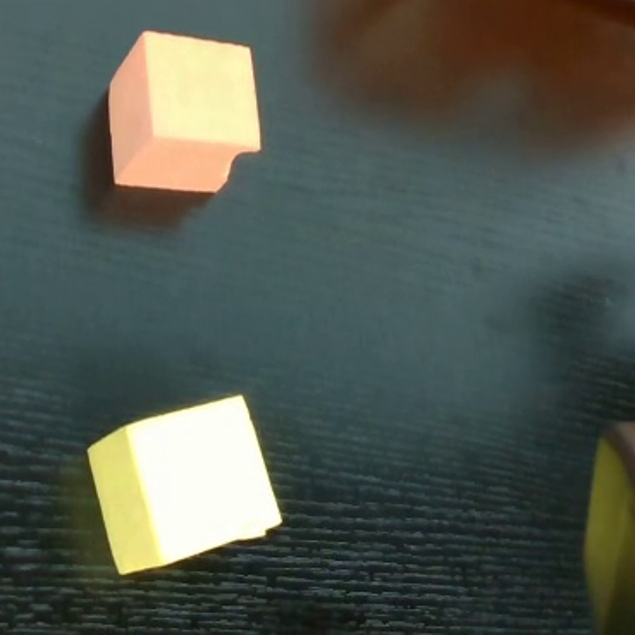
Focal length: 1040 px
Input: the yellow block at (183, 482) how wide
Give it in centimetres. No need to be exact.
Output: 5
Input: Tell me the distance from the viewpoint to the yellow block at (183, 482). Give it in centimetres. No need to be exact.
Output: 28
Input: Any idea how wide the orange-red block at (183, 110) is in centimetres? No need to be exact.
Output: 5
